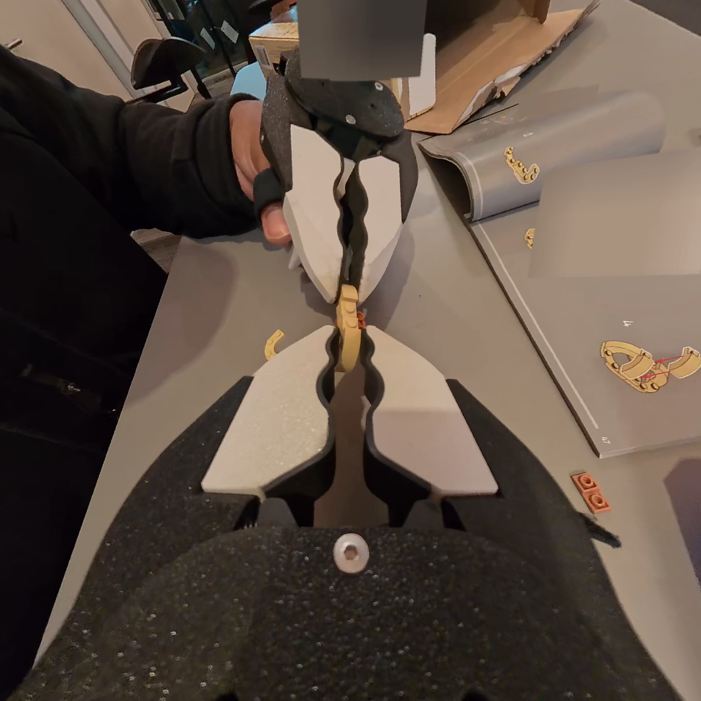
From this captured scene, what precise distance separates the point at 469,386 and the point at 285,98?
0.625ft

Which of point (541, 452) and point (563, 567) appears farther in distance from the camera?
point (541, 452)

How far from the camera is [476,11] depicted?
399mm

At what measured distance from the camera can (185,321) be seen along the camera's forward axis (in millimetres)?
279

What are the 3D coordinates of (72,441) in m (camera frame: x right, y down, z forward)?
(-0.199, 0.065, 0.210)

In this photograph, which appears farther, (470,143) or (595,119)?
(470,143)

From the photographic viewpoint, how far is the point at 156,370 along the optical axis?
0.845 feet

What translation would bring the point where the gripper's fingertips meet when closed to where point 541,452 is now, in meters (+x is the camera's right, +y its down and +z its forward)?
(0.102, 0.064, 0.012)

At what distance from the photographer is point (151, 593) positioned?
0.045 meters

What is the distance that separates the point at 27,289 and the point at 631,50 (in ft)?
1.912

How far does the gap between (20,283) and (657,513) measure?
1.274 ft

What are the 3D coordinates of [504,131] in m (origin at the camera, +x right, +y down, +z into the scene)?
(0.132, -0.188, 0.254)

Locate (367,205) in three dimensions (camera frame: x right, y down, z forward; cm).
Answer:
(0.9, -7.8, 15.8)

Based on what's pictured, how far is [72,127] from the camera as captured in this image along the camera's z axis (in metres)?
0.280

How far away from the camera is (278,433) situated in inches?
2.97

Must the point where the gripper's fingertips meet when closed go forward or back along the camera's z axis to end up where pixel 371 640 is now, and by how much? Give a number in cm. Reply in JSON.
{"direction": "back", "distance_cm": 10.3}

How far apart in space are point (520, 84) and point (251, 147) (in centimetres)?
31.6

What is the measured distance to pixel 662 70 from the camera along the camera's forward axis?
0.274m

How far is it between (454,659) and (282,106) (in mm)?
208

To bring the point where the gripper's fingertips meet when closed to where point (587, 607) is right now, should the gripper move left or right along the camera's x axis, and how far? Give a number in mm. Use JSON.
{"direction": "right", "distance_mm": 38}

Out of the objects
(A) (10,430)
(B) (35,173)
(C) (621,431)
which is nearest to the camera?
(C) (621,431)

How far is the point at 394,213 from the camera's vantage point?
16.3cm

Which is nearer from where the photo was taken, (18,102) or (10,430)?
(10,430)

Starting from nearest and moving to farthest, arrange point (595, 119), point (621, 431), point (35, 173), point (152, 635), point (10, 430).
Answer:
point (152, 635) < point (621, 431) < point (10, 430) < point (595, 119) < point (35, 173)

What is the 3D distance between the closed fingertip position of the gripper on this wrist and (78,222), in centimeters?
27.8

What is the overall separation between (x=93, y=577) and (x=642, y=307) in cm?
25.9

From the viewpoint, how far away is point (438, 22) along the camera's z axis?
0.404 m
